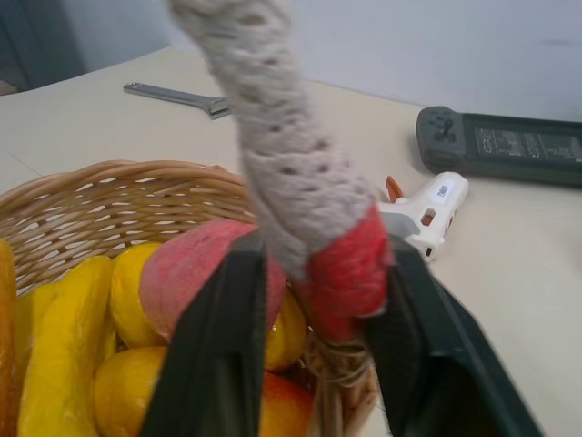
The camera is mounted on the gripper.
Q1. Which is at a greater distance from the camera, the basket handle at (300, 182) or point (443, 238)?
A1. Point (443, 238).

Q2. How much is the distance from point (443, 238) to the basket handle at (300, 182)? No need to be exact.
A2. 23 cm.

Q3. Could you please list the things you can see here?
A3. I can see a wicker basket of fruit, a wrench, a white tool, a dark handheld device, and black gripper fingers holding a white speckled handle with a red band.

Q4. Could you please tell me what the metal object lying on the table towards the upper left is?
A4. An adjustable wrench.

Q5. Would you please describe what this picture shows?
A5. A black gripper is closed around a white speckled handle with a red band, above a wicker basket of yellow and red fruit on a pale table with a few tools behind it.

